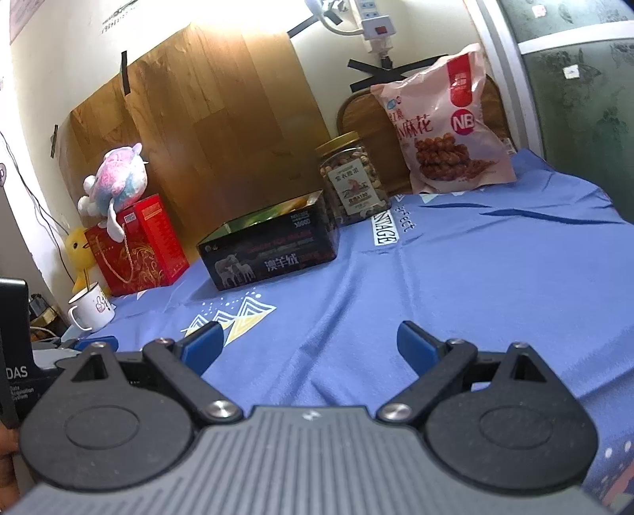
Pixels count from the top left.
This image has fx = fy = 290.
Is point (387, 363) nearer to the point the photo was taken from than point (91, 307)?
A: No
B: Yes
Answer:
B
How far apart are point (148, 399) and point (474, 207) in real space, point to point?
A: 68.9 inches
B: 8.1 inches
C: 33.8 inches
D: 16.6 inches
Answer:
D
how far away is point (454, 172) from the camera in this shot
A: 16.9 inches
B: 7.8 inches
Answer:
A
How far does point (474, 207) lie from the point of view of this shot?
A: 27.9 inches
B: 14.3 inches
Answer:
B
